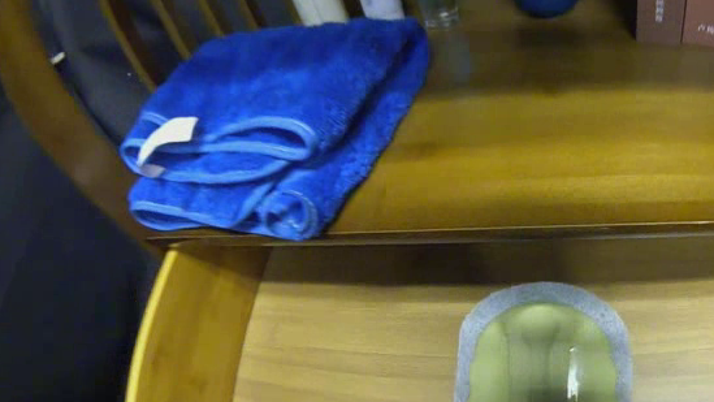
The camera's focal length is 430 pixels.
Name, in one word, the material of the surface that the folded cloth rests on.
Wood
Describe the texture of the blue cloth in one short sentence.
The blue cloth has a fluffy, plush texture.
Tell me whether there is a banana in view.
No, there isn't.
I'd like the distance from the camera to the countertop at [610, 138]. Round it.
19cm
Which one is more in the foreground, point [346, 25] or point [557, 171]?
Point [557, 171]
